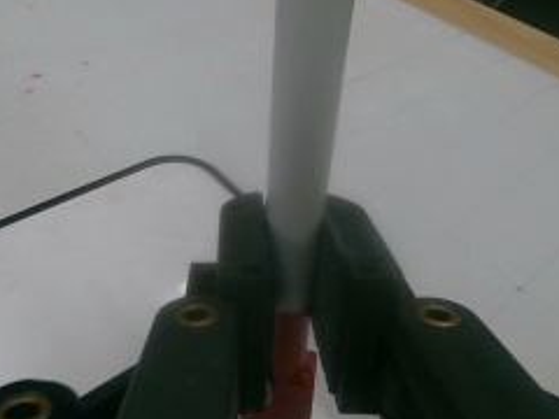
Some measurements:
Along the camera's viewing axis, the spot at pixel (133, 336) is 138 millimeters out.
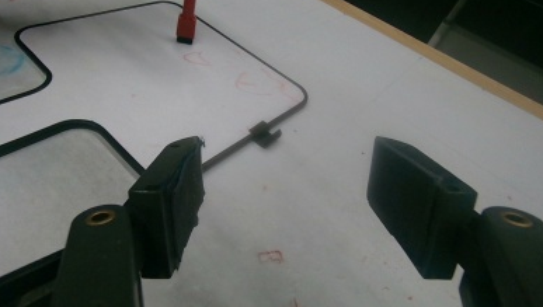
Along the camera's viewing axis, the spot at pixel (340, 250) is 182 millimeters out.
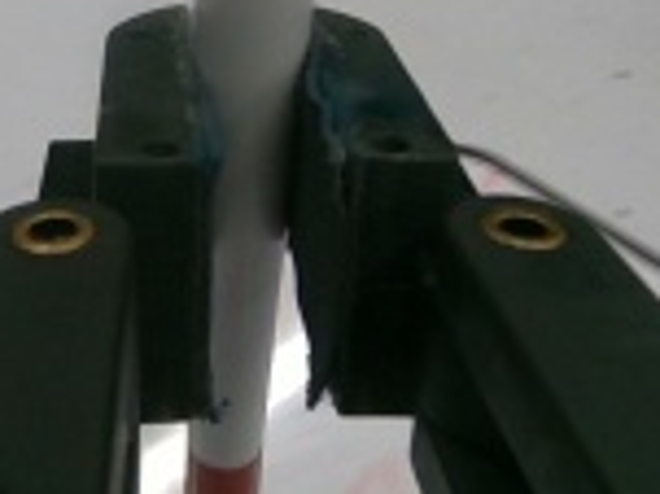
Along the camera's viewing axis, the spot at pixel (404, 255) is 87 millimeters out.
